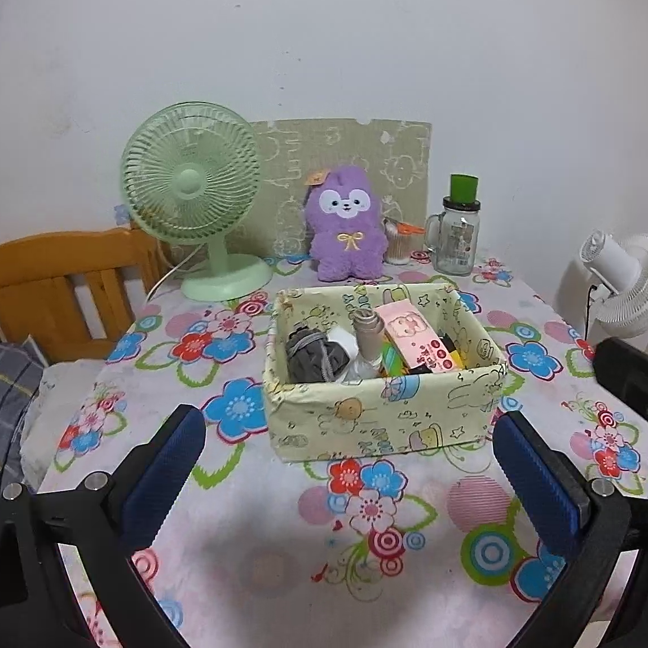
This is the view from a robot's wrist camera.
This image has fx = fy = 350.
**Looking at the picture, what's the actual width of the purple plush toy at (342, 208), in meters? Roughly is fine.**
0.12 m

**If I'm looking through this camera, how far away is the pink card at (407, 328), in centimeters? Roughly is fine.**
31 cm

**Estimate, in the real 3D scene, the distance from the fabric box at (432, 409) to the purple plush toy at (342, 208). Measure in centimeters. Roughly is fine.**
43 cm

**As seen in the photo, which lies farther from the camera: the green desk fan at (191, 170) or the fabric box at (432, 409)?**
the green desk fan

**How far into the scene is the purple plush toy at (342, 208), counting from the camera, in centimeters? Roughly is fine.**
60 cm

